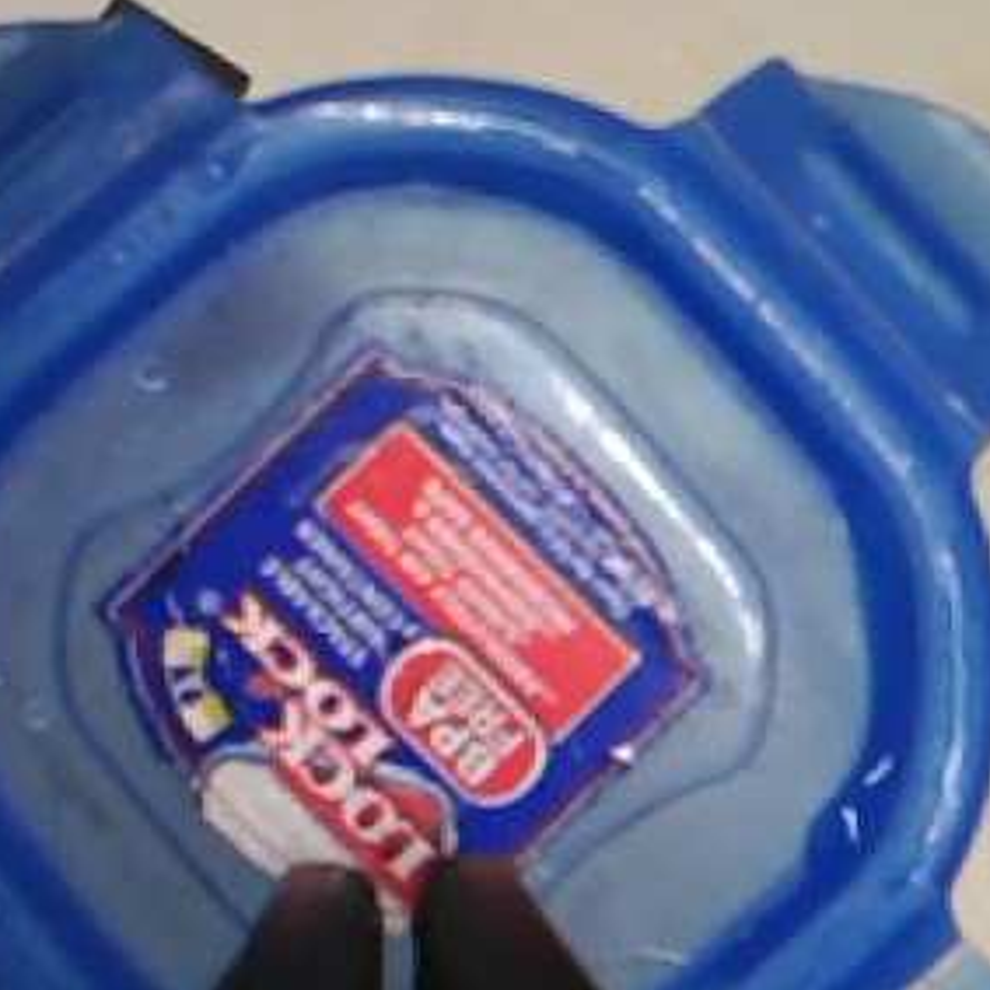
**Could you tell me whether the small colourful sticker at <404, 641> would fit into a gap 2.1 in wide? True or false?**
True.

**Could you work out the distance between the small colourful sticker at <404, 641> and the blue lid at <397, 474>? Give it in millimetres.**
~13 mm.

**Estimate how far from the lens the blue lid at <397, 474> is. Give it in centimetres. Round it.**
~13 cm.

